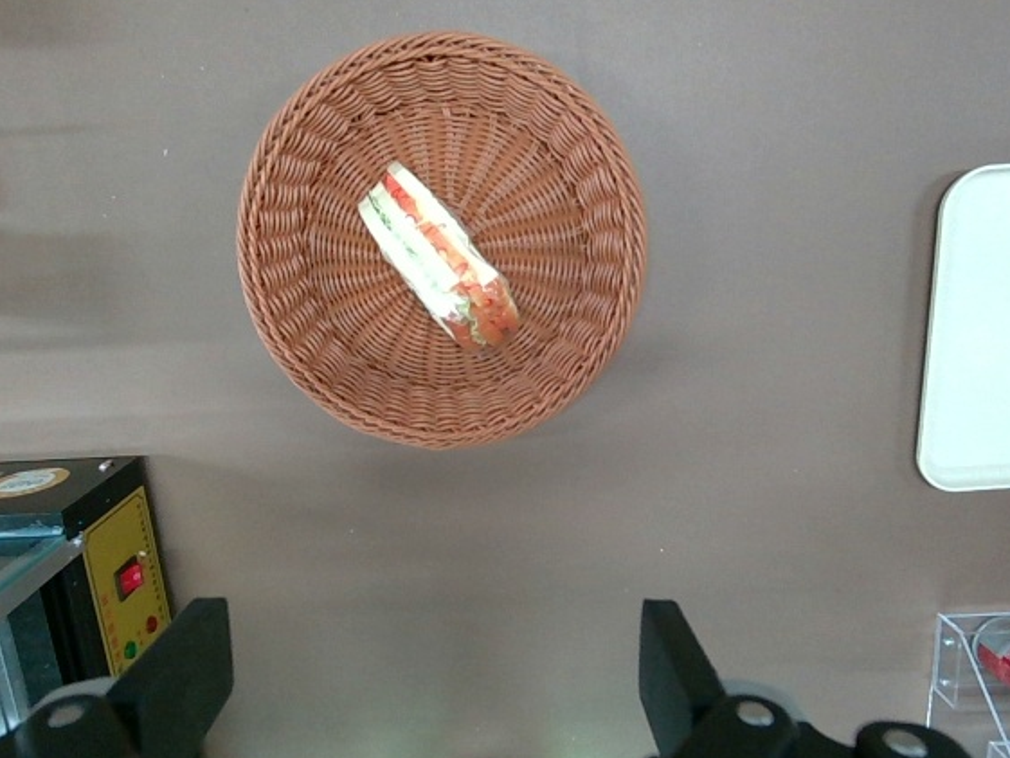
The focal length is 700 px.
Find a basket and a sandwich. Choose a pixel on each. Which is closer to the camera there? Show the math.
Basket: pixel (319, 333), depth ≈ 55.2 cm
Sandwich: pixel (438, 278), depth ≈ 45.5 cm
Depths: 45.5 < 55.2
Answer: sandwich
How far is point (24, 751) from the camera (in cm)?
9.6
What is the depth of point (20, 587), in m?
0.445
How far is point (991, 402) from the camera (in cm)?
57.6
